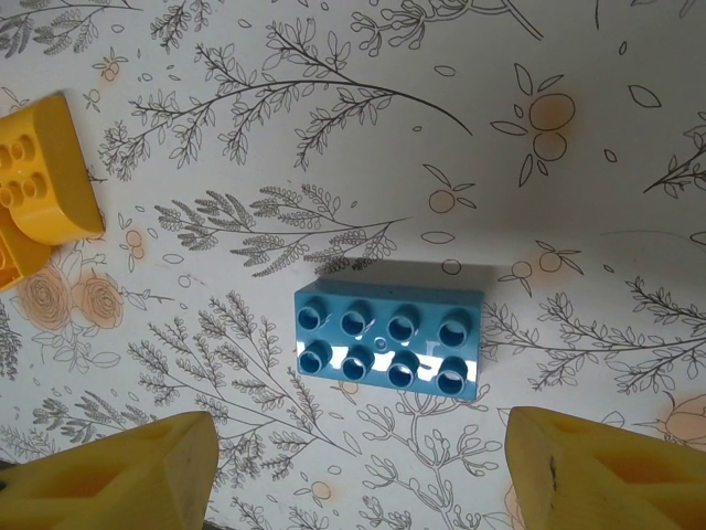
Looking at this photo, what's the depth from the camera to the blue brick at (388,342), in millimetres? 143 millimetres.
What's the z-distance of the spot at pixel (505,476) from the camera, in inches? 6.2 inches.
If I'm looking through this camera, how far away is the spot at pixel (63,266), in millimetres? 216 millimetres.
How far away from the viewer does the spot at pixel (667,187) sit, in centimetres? 12.4 centimetres.
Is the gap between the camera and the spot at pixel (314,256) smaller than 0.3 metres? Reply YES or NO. YES.
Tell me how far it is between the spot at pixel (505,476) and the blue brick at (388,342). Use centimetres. 7.1 centimetres.
